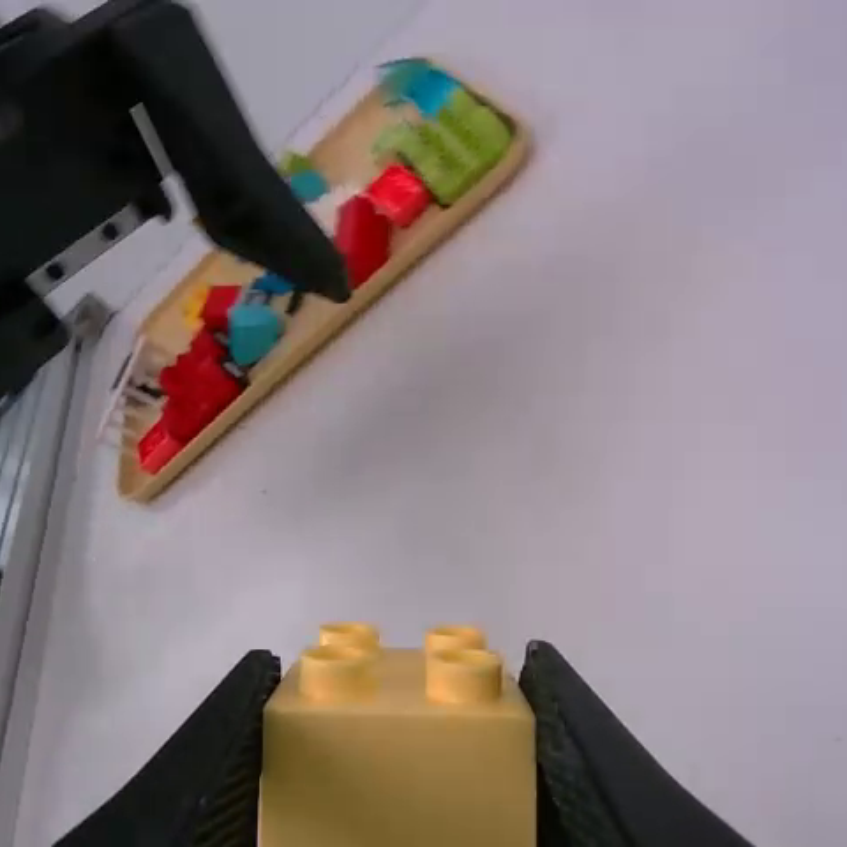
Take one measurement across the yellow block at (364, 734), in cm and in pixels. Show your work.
Physical size ≈ 3.0 cm
Edge pixels: (265, 734), (533, 734)
Size in pixels = 533 − 265 = 268 px
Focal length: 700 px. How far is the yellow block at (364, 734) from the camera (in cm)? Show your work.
Depth = focal length × physical size ÷ size in pixels = 700 × 3.0 ÷ 268 = 7.8 cm
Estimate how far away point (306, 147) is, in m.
0.69
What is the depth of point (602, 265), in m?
0.33
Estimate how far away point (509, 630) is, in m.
0.26
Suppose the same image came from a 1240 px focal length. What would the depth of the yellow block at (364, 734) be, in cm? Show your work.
Depth = focal length × physical size ÷ size in pixels = 1240 × 3.0 ÷ 268 = 13.9 cm
